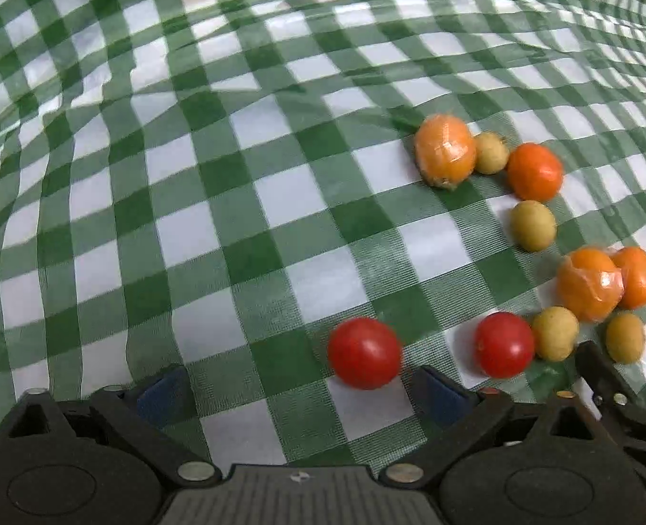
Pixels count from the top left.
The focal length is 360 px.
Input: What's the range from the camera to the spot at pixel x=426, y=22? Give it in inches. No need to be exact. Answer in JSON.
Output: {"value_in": 11}
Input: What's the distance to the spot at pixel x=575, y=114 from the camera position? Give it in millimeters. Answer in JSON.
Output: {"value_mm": 225}
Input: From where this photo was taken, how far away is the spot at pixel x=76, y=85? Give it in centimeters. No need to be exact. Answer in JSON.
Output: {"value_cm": 26}
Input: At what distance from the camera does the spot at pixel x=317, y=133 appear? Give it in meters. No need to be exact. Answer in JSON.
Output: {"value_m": 0.21}
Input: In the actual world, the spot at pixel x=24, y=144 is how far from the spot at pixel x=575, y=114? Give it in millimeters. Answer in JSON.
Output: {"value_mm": 481}
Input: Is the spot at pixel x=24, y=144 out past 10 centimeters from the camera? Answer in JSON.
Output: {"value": true}
